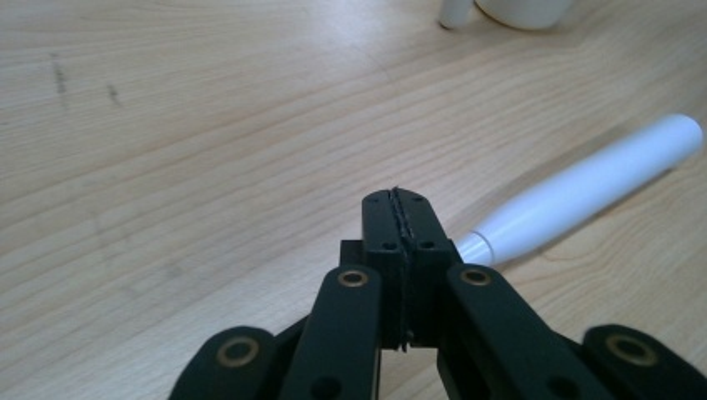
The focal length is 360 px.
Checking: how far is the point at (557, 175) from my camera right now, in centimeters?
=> approximately 16.9 centimeters
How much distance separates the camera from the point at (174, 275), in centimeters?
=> approximately 14.0 centimeters
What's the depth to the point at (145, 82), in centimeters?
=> approximately 18.4 centimeters
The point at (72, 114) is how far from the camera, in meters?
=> approximately 0.169 meters
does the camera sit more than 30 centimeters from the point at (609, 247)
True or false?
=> false
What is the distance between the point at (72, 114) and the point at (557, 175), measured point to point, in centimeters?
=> approximately 23.0 centimeters
